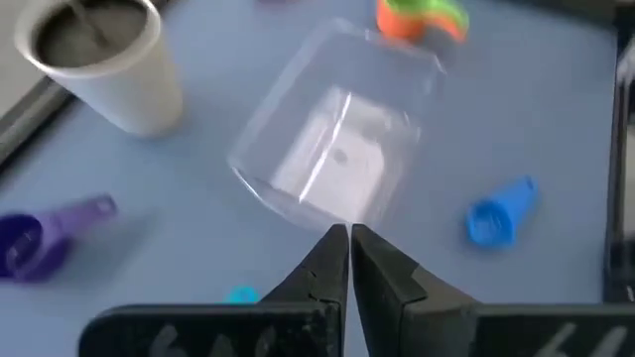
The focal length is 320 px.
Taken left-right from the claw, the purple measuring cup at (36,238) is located 0.320 m left.
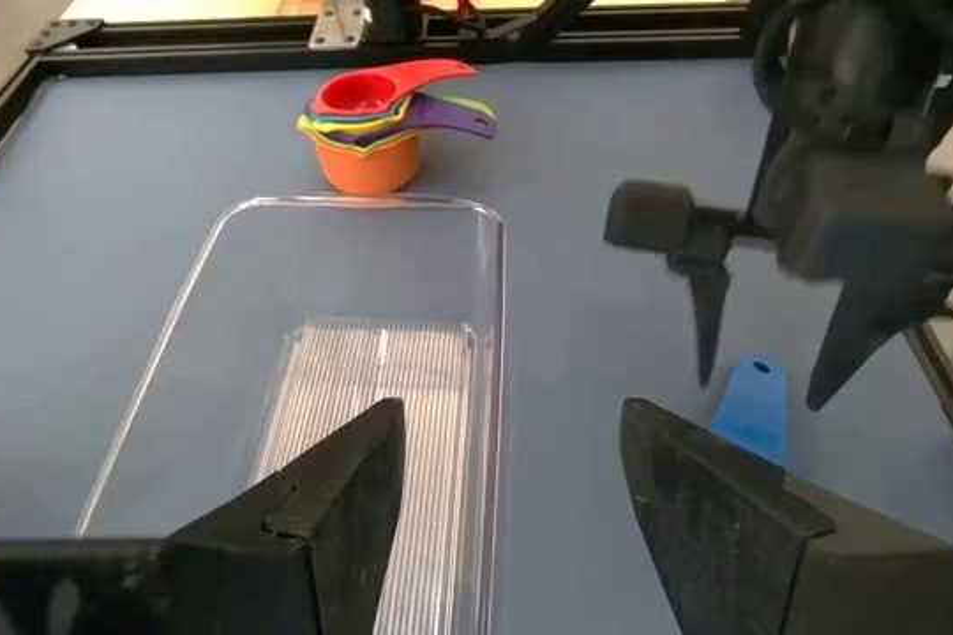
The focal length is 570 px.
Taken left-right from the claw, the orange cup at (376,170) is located 0.075 m left.
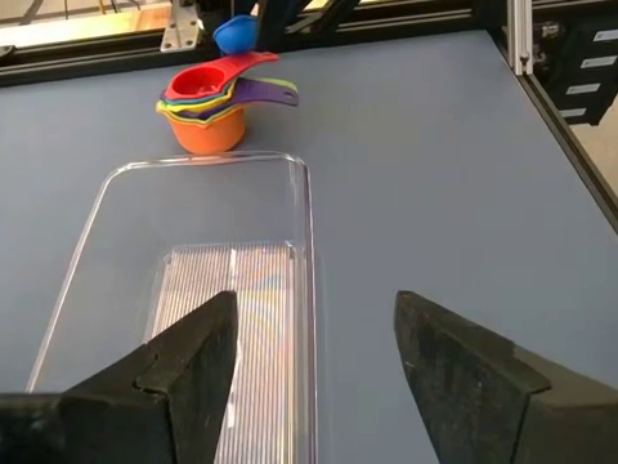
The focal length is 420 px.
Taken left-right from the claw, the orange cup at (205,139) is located 0.088 m left.
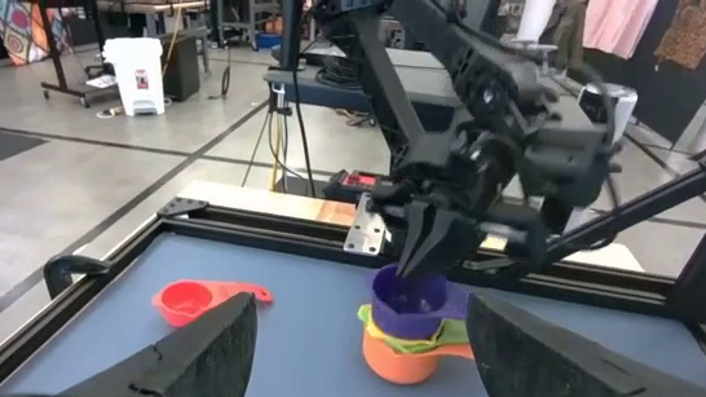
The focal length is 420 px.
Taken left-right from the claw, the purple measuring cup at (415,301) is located 0.079 m right.
